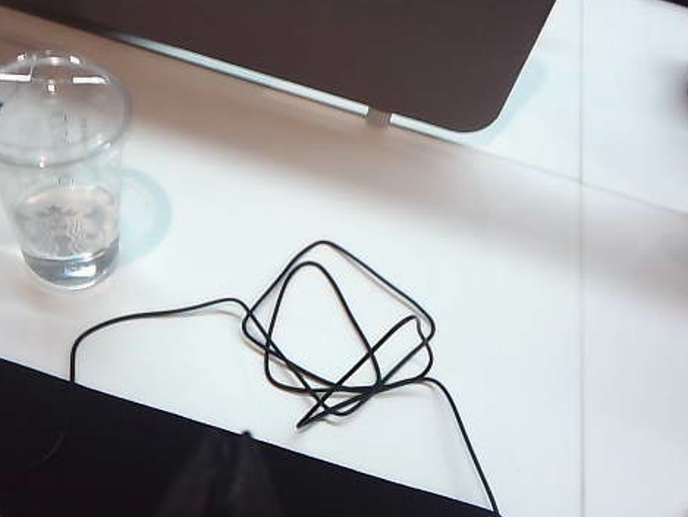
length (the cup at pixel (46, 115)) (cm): 15.3
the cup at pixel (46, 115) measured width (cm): 8.3
